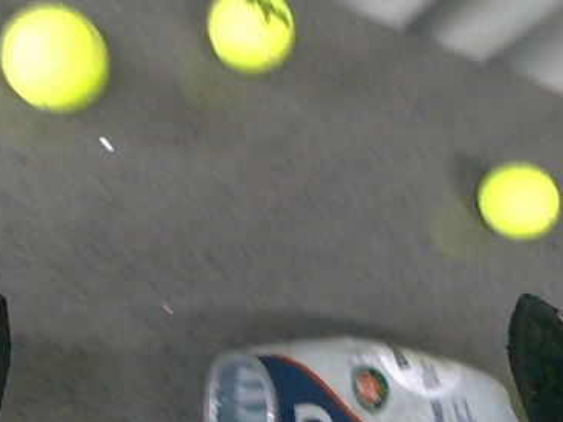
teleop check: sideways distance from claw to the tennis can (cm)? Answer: 8.4 cm right, more or less.
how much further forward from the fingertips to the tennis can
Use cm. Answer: The tennis can: 15.3 cm.
